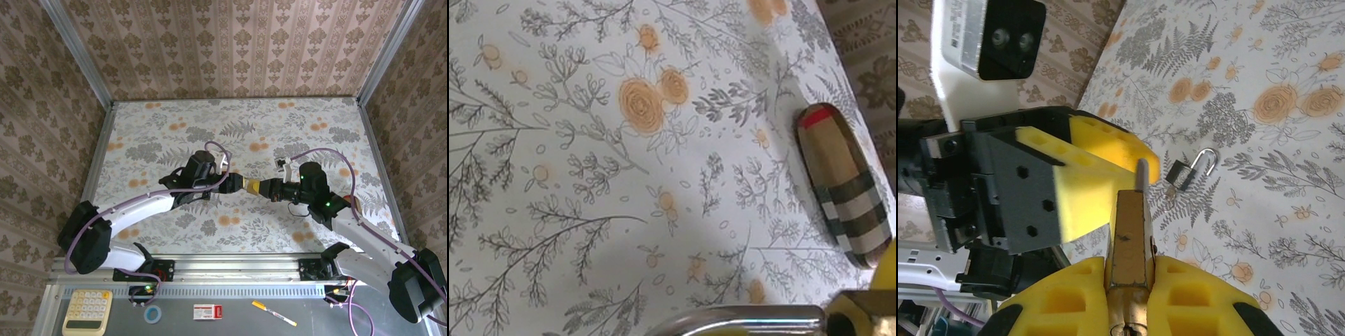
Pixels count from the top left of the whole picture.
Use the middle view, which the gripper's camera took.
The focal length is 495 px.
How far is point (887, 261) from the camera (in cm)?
12.6
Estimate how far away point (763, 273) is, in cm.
37.6
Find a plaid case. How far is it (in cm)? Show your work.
Position in the image: (843, 183)
Opposite edges: (815, 195), (871, 173)
Span in pixels = √((871 - 815)² + (195 - 173)²) = 60 px
True span ≈ 5.4 cm
Depth = focal length × true span / span in pixels = 495 × 5.4 / 60 = 44.5 cm
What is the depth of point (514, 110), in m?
0.264
